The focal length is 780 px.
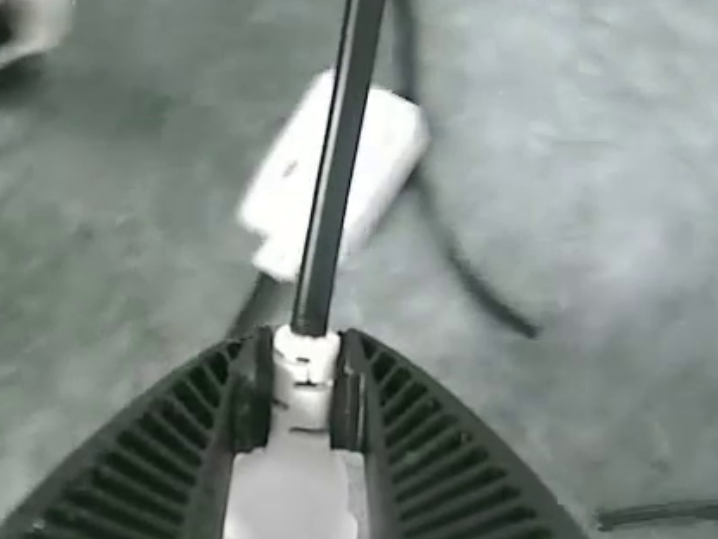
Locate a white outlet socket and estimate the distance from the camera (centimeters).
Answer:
(380, 149), 21.7 centimeters

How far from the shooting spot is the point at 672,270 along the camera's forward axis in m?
0.228

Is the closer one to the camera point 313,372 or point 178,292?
point 313,372

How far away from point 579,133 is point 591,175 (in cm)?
1.3

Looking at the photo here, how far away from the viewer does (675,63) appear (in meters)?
0.237

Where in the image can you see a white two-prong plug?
(287,494)

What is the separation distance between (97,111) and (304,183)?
0.222 ft

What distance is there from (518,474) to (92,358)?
151mm

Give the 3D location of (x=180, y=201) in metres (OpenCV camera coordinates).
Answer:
(-0.052, -0.020, 0.223)

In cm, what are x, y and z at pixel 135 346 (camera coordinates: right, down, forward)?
(-6.2, 2.1, 21.7)

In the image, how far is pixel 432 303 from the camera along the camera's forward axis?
223 millimetres

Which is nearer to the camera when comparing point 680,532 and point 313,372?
point 313,372

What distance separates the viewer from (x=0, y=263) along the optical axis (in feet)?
0.715

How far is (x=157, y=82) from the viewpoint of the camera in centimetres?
22.8

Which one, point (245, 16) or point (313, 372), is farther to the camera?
point (245, 16)

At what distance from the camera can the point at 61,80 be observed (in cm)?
22.6

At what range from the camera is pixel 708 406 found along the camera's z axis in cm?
22.3

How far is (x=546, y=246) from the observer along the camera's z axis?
227mm

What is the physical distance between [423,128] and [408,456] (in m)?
0.144
